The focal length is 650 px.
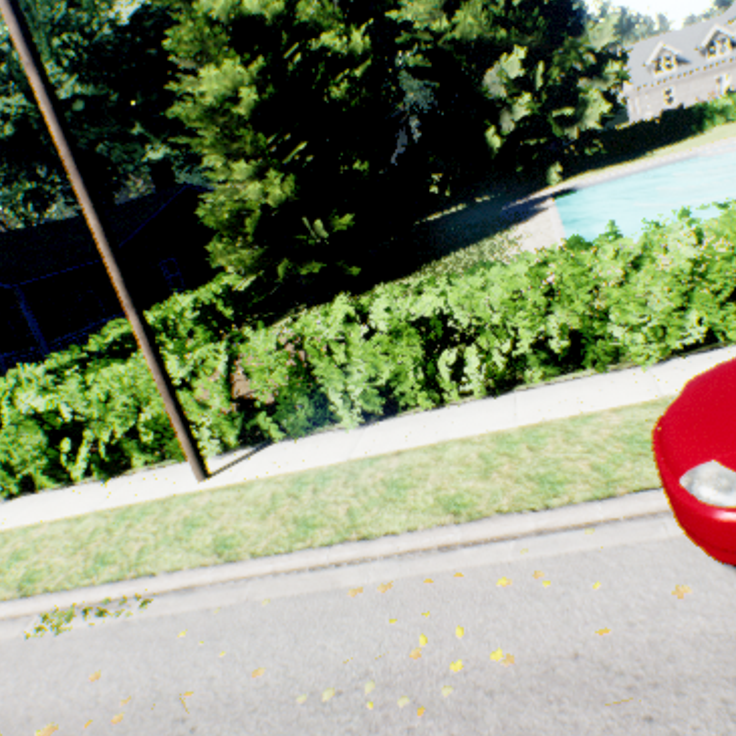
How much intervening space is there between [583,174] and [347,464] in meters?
35.6

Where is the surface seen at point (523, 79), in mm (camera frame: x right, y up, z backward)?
(8965, 16580, -35299)

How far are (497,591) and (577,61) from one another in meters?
37.2

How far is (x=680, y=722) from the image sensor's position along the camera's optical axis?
374 centimetres

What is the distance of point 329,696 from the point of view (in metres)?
4.93

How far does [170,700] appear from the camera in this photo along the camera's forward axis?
5533mm

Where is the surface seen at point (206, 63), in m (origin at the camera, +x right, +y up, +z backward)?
(-4.74, 9.11, -19.11)

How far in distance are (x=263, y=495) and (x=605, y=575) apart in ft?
15.2

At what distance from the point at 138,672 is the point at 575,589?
12.7 ft

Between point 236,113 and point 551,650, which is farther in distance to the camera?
point 236,113

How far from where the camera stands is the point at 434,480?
726 centimetres

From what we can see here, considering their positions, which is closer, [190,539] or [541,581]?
[541,581]

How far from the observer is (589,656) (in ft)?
14.5

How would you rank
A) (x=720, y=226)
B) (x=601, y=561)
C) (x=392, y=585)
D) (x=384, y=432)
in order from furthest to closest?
(x=384, y=432) → (x=720, y=226) → (x=392, y=585) → (x=601, y=561)

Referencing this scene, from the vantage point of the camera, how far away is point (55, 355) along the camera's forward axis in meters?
15.1

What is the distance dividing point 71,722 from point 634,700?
14.6ft

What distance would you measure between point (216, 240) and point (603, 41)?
2642 centimetres

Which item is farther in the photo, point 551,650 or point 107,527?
point 107,527

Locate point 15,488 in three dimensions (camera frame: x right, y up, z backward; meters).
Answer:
(-5.83, -1.97, -11.53)

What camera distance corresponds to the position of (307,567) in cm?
667

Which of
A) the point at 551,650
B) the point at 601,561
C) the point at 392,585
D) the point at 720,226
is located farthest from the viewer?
the point at 720,226

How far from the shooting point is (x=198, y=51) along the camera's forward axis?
19.2m

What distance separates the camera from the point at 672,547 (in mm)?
5110
